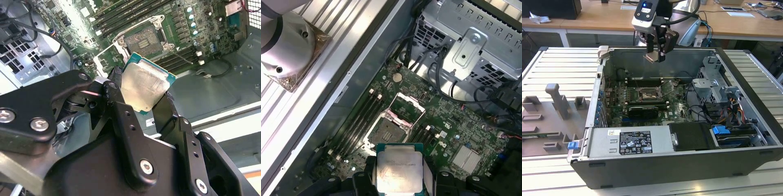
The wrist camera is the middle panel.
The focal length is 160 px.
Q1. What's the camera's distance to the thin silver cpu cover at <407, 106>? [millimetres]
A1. 340 mm

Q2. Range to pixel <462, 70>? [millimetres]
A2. 262 mm

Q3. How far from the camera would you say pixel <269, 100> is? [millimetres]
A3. 372 mm

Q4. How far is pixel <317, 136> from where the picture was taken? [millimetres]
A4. 258 mm

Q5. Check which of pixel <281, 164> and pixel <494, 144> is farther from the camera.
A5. Pixel <494, 144>

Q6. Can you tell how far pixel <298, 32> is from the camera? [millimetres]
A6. 333 mm

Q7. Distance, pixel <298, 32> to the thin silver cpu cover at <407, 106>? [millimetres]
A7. 273 mm

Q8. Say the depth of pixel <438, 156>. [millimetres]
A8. 331 mm

